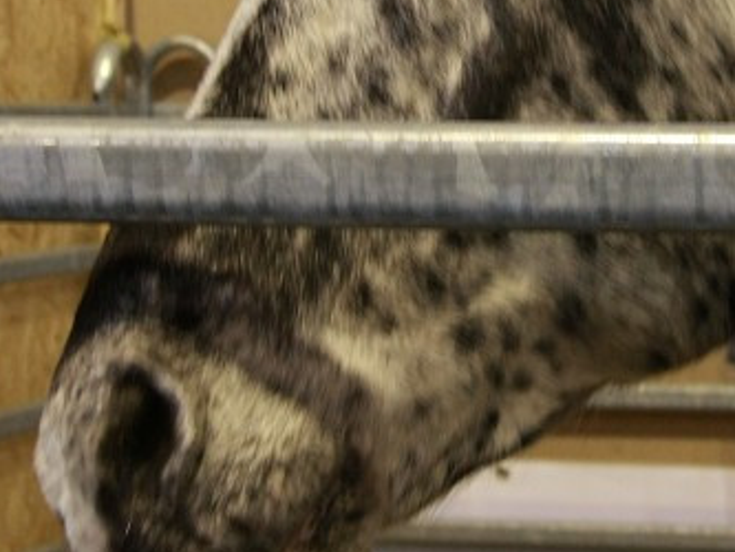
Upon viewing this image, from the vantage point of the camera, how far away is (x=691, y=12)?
0.83 meters

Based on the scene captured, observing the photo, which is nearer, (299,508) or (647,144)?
(647,144)

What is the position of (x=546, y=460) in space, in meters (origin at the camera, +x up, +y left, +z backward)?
(-0.36, -0.35, -2.79)

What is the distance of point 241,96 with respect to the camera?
0.81 meters

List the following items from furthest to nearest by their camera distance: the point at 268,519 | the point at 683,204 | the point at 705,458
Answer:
the point at 705,458 > the point at 268,519 > the point at 683,204

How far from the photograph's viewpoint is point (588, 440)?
275cm

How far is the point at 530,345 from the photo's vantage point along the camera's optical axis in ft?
2.74

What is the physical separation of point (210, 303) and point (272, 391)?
0.06 meters

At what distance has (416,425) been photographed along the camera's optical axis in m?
0.81

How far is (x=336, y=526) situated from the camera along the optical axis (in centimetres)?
79

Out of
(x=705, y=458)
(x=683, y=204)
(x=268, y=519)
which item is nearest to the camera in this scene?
(x=683, y=204)

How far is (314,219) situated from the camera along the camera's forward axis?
0.59 m

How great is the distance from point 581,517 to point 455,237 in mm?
2032

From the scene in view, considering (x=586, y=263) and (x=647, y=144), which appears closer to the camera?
(x=647, y=144)

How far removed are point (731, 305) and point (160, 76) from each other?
219 centimetres

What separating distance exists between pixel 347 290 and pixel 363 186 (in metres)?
0.22

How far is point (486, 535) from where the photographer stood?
2.73 m

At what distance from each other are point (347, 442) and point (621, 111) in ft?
0.81

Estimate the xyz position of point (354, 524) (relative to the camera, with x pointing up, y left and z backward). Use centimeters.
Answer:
(-13, 1, -80)

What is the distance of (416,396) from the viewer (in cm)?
81

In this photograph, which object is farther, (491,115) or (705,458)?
(705,458)

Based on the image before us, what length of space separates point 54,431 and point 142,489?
0.05m

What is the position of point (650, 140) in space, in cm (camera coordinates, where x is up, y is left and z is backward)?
(5, -11, -56)
